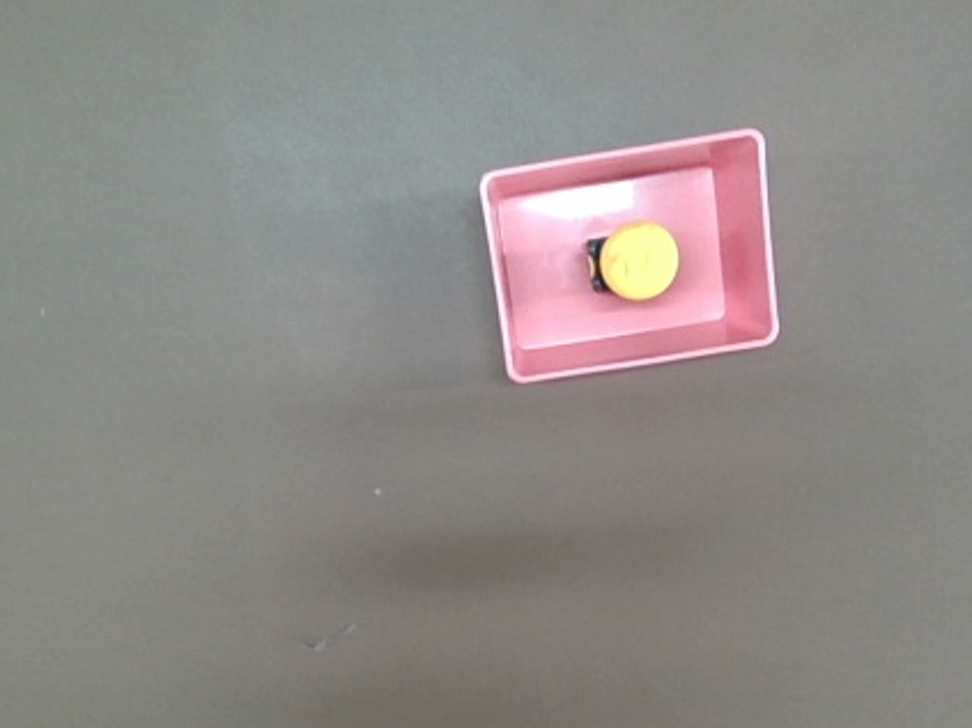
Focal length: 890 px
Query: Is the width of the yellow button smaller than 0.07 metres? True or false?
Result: True
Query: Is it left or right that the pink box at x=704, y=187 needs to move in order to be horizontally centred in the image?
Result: left
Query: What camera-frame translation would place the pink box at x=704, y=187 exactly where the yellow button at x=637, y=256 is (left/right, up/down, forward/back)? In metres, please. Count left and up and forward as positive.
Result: (0.051, -0.057, -0.066)
